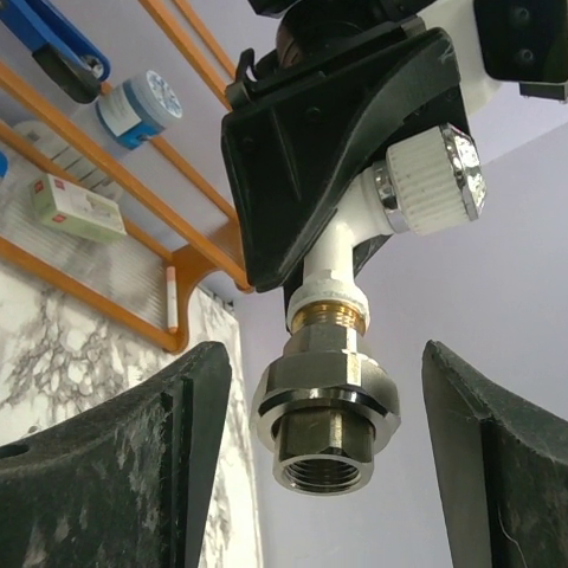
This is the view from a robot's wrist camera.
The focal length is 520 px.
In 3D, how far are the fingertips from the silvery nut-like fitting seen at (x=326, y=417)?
24 mm.
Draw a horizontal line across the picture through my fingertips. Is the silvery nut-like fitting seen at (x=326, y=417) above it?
No.
